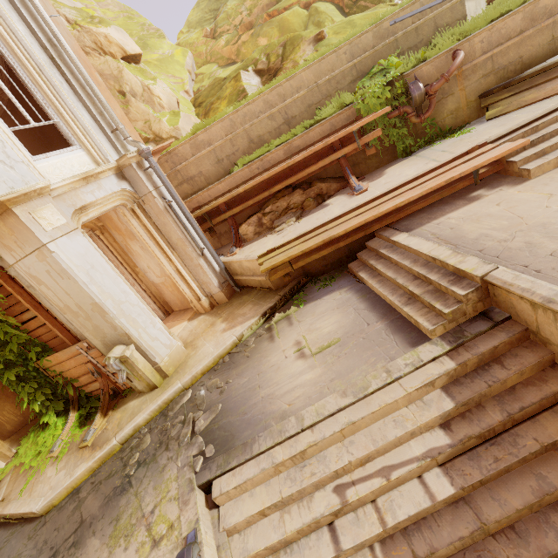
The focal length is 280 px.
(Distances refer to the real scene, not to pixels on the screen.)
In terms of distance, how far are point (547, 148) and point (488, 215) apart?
6.51 feet

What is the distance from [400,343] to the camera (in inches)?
169

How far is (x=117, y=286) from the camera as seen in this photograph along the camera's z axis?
19.3 ft

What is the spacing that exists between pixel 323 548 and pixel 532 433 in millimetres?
2716

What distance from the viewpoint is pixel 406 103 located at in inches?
299

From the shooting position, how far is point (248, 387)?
5137 mm

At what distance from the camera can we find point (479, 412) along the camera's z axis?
343 cm

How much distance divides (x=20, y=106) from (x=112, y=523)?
7.70 m

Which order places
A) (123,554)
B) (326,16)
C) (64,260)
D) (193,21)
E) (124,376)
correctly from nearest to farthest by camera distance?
(123,554)
(64,260)
(124,376)
(326,16)
(193,21)

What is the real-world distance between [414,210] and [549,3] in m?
6.08

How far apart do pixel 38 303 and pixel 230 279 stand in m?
4.40

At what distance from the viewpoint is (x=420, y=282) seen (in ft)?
15.5

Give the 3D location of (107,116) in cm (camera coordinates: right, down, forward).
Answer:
(-408, -387, 664)

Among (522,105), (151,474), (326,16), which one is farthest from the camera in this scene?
(326,16)

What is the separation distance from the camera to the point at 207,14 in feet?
66.3

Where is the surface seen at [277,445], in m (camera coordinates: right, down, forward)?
(-0.02, 2.34, 3.93)

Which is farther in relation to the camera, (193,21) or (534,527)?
(193,21)

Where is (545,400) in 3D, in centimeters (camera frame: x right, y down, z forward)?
(309, 141, 323)

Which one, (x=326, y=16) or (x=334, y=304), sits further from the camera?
(x=326, y=16)

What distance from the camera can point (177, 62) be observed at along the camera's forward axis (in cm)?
1562

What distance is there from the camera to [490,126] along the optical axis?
6.72 metres

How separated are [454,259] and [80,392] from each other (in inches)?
340

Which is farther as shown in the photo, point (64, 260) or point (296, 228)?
point (296, 228)
